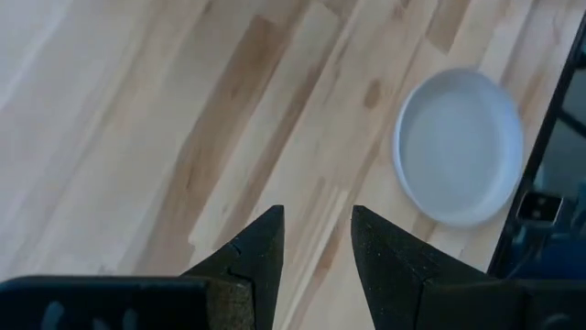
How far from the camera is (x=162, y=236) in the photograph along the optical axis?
27.3 cm

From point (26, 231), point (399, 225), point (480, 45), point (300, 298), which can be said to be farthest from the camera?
point (480, 45)

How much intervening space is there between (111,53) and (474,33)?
41.9 centimetres

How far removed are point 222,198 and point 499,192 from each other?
349 mm

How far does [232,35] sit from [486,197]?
36.5 centimetres

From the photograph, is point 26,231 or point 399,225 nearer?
point 26,231

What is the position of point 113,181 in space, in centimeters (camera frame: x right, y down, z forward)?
(-16.0, 1.2, 26.1)

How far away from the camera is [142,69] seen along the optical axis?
267mm

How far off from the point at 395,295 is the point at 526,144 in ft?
1.48

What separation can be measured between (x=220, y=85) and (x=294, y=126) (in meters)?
0.08

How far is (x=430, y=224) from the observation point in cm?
36.0

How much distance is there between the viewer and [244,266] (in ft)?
0.21

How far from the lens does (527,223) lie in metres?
0.37

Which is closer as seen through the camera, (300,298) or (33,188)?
(33,188)

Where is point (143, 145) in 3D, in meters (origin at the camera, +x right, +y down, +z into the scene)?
(-0.138, -0.020, 0.268)

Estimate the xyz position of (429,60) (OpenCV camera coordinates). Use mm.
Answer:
(164, -131, 359)

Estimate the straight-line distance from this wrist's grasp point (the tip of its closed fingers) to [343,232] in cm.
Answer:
22.7

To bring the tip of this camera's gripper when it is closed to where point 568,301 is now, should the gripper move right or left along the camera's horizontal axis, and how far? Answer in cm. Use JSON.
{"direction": "right", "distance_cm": 2.4}

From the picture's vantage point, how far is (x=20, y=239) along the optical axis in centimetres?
24.1

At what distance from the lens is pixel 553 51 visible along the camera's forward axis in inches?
16.57

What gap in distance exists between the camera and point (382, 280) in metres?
0.08

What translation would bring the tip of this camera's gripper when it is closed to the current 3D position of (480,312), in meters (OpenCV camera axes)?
(0.018, 0.003, -0.065)

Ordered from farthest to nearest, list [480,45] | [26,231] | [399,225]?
[480,45] > [399,225] > [26,231]

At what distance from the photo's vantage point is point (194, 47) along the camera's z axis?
0.28 meters

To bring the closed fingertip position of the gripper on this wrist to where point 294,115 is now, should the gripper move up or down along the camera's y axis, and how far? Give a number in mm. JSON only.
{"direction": "up", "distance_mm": 73}

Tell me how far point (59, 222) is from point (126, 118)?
0.10 metres
